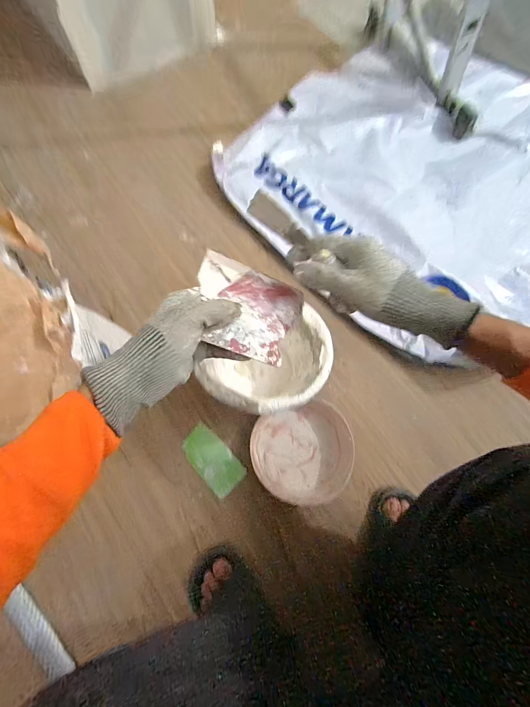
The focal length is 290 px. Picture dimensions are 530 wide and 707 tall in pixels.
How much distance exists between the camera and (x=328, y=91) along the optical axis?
1.00 metres

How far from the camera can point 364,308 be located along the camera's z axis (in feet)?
0.97

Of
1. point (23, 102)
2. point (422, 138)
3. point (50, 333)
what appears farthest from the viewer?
point (23, 102)

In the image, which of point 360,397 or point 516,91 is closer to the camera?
point 360,397

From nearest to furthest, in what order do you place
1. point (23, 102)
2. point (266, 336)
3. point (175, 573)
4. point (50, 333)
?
point (266, 336) → point (50, 333) → point (175, 573) → point (23, 102)

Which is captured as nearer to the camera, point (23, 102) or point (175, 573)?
point (175, 573)

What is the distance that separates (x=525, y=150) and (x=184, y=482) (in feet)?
4.80

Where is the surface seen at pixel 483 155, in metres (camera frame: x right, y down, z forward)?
(0.696, -0.630, 0.930)

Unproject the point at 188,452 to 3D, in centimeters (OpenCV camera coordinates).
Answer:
(-17.1, 21.9, 65.0)

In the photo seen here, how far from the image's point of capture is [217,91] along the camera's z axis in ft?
3.41

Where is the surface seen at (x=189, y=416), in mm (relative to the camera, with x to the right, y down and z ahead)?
(-174, 144, 670)

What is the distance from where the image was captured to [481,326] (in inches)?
10.60

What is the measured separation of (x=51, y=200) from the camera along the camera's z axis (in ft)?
2.90

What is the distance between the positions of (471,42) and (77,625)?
5.573ft

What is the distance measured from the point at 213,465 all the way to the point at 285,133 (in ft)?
3.38

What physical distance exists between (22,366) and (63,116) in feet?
3.62

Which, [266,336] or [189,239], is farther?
[189,239]

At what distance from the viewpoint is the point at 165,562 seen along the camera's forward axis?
60.3 cm

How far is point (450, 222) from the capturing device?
34.44 inches

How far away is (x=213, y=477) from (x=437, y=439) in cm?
52.0

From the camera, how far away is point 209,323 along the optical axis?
282 mm

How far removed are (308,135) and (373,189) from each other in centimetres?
31.0

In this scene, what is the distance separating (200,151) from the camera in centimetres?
94.0
